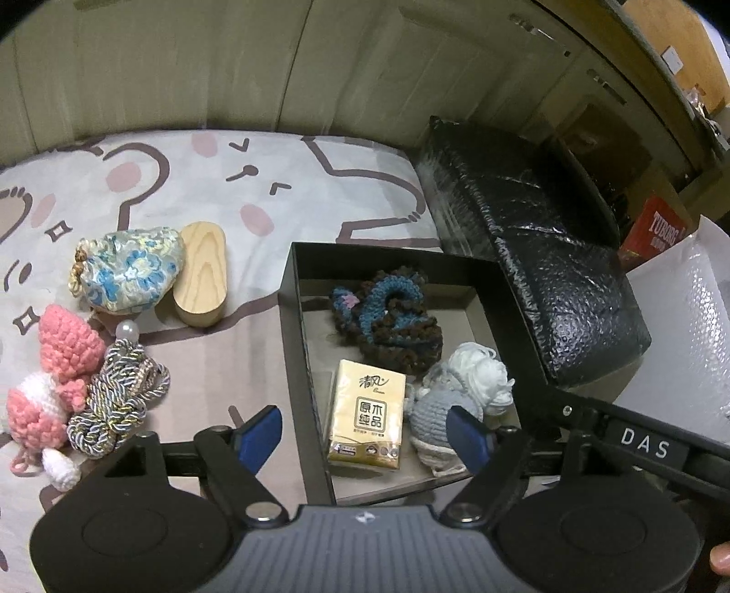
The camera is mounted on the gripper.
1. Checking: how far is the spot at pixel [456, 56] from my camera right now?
30.3 cm
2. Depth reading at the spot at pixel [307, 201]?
32.8 cm
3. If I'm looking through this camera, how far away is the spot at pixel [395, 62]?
30.6 cm
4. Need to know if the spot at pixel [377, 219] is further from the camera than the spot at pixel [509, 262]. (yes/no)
Yes
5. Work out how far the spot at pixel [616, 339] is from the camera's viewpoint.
29.6 cm
